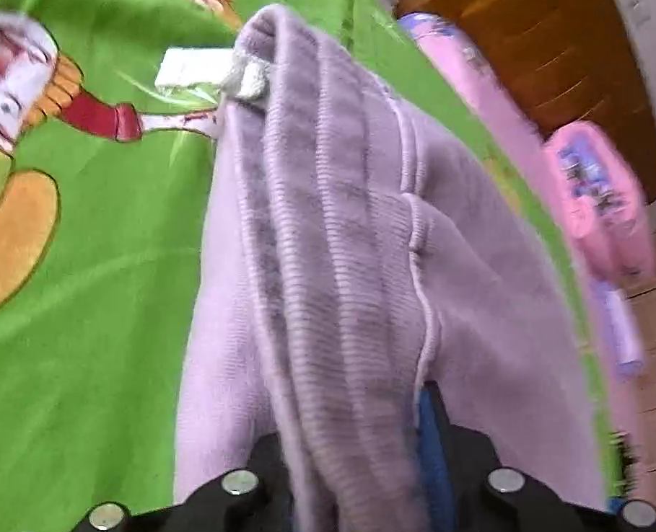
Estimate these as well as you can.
Input: The lilac pants at (344,246) — depth (m)?
Output: 0.109
Input: The green bedsheet at (12,334) — depth (m)?
Output: 0.092
Input: Camera distance of point (359,202) (m)?
Output: 0.119
Input: camera to point (18,188) distance pls
I need it in m.
Output: 0.105
